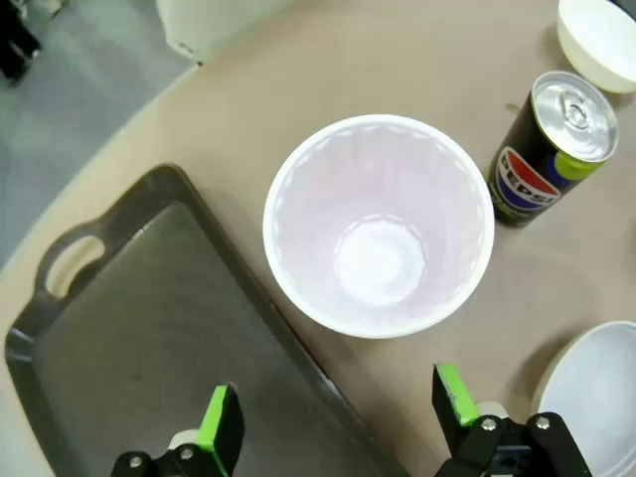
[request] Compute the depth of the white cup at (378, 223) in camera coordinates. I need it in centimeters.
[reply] 25.1 centimeters from the camera.
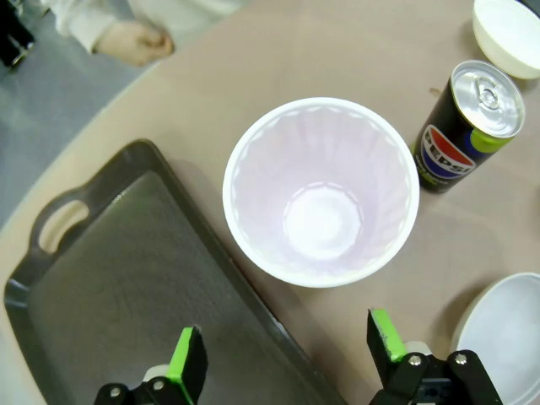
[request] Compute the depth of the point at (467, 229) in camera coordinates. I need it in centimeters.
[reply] 22.4 centimeters from the camera.
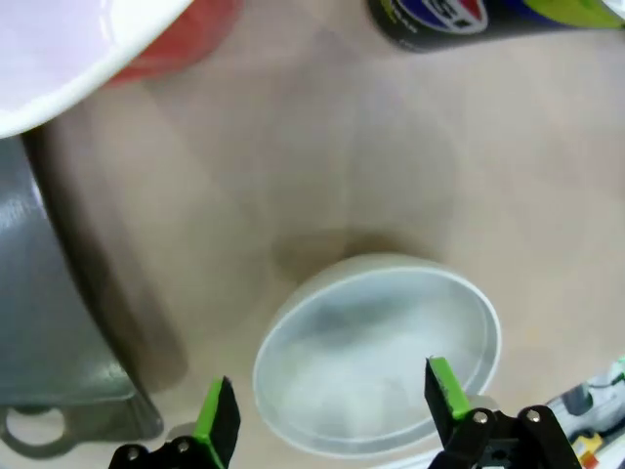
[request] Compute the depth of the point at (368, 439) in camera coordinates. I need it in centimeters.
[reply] 17.0 centimeters from the camera.
